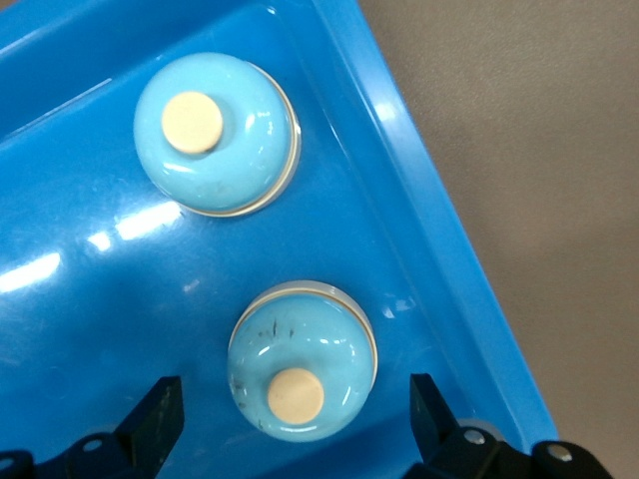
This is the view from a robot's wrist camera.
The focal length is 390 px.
Question: camera to point [264, 426] distance pls
Answer: Close to 5.8 in.

Question: camera to point [614, 383] distance pls
Answer: Close to 6.9 in.

Question: camera to point [278, 276] distance pls
Answer: Close to 6.8 in.

Question: camera to point [309, 80] distance pls
Answer: Close to 6.4 in.

Question: camera to point [476, 110] distance pls
Answer: Close to 6.5 in.

Question: camera to point [420, 21] distance pls
Answer: Close to 6.4 in.

Question: Work out how far point [238, 352] is from the camera's viewpoint.
Answer: It's about 5.8 in away.

